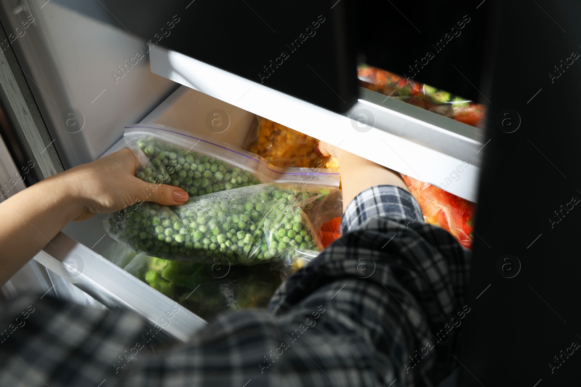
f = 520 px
(1) Guess how far the bag of frozen vegetables at pixel 218,202 is from the lens. [inches] Format: JSON
Solution: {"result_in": 21.9}
